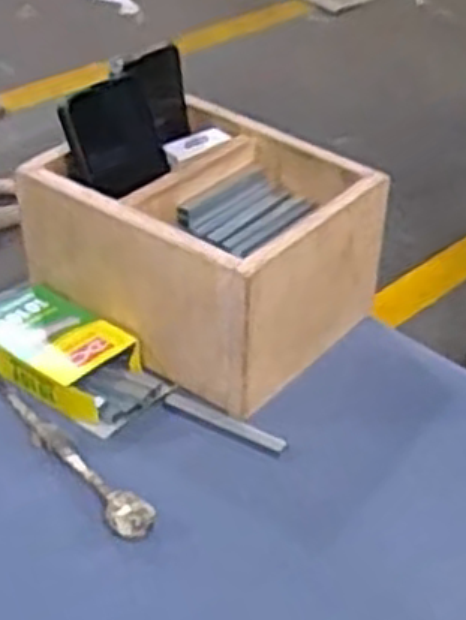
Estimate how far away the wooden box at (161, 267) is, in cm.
81.1
